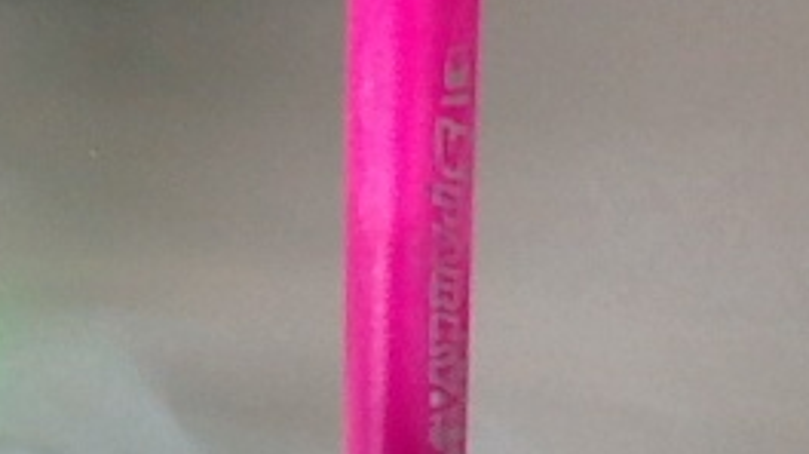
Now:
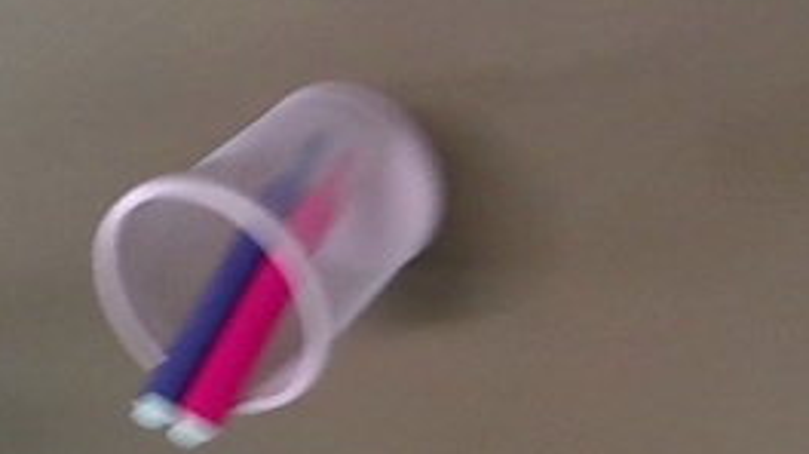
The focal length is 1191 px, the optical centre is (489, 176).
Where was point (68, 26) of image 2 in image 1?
out of view
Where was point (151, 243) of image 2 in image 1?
out of view
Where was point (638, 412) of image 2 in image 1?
out of view
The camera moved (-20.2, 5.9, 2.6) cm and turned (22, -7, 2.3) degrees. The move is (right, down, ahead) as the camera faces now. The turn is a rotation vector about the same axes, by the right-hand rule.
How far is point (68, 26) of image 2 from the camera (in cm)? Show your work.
Same point in image 1: out of view, so can't triangulate
Depth ≈ 50.9 cm
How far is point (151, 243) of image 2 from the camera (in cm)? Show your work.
Same point in image 1: out of view, so can't triangulate
Depth ≈ 42.3 cm
